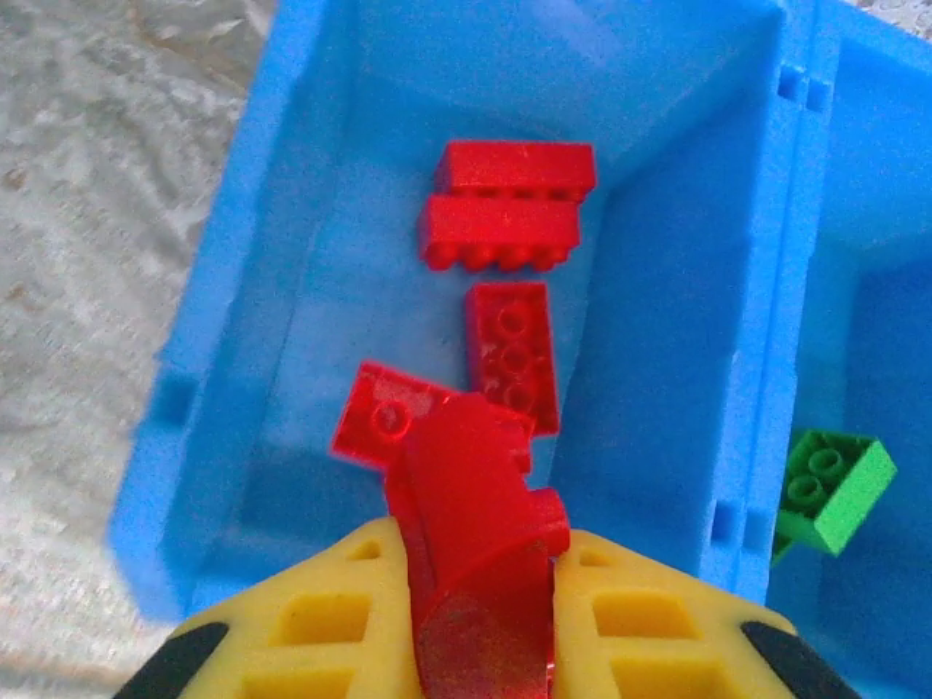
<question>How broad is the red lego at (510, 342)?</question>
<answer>To grasp the red lego at (510, 342), the gripper must open about 3.5 cm.</answer>
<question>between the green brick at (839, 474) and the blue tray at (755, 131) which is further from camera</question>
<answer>Of the green brick at (839, 474) and the blue tray at (755, 131), the more distant from the viewpoint is the green brick.</answer>
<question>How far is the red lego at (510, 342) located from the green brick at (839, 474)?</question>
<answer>The real-world distance between the red lego at (510, 342) and the green brick at (839, 474) is approximately 14.9 cm.</answer>
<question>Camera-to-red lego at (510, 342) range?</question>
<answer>The red lego at (510, 342) sits 23.4 cm from the camera.</answer>
